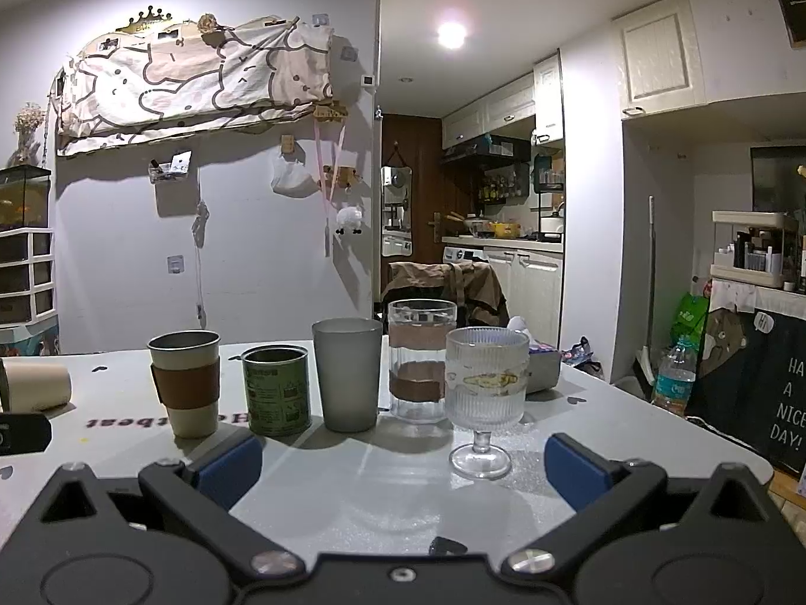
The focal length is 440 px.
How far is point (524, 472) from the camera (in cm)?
37.3
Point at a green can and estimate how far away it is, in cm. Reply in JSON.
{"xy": [274, 370], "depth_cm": 42.7}
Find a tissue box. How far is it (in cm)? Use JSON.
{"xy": [542, 356], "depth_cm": 55.3}
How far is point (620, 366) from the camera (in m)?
1.788
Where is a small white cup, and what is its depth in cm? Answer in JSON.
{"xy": [179, 351], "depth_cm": 39.3}
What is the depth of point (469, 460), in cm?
39.3
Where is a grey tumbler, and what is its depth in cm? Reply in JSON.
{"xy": [346, 343], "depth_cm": 43.0}
